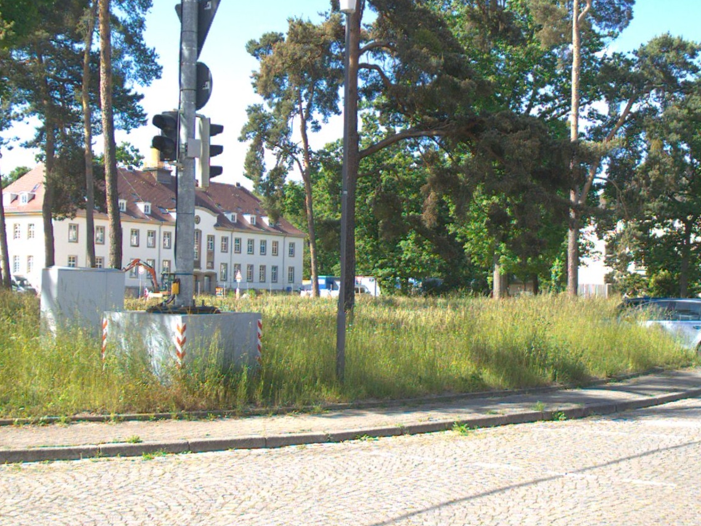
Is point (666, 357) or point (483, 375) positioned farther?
point (666, 357)

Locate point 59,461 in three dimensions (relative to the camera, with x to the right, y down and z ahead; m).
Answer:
(-2.66, 1.73, 9.15)

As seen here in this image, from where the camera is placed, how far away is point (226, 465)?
8.76m

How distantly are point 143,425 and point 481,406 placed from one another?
4.50m

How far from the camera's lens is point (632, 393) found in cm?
1482

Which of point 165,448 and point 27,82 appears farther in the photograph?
point 27,82

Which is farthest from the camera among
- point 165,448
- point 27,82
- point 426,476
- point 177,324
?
point 27,82

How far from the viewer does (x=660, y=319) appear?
2104 cm

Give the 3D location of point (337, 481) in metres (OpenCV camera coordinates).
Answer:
(-0.10, 1.65, 7.87)

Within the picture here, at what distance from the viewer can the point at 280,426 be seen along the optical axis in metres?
10.8

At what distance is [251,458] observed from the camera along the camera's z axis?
9.13 meters

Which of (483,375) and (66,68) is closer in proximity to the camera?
(483,375)

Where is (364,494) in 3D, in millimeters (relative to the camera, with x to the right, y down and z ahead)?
(103, 1621, 7273)

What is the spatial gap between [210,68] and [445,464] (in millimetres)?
6200

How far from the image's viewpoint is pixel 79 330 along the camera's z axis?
11.6 m

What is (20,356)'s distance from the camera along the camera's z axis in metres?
11.7

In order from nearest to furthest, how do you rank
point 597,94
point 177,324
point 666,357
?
point 177,324
point 666,357
point 597,94

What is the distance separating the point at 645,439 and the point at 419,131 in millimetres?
21430

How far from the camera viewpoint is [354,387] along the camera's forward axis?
12.8 meters

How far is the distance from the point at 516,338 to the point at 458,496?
8579 mm

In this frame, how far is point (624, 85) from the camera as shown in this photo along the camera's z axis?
229 ft

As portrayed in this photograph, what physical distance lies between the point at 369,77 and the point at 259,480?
2241 cm

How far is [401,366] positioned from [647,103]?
61.3 metres
